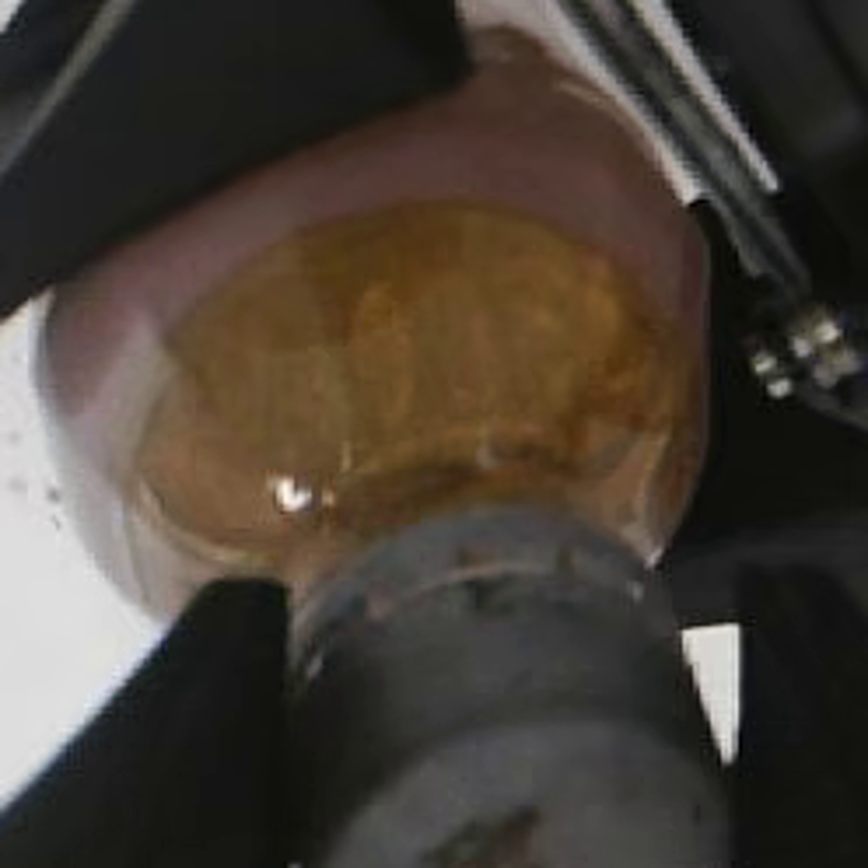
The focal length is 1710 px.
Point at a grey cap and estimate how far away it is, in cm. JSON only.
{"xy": [512, 782], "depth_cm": 10.8}
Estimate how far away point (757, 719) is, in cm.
11.1
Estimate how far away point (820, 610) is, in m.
0.110
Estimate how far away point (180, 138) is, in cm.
13.5
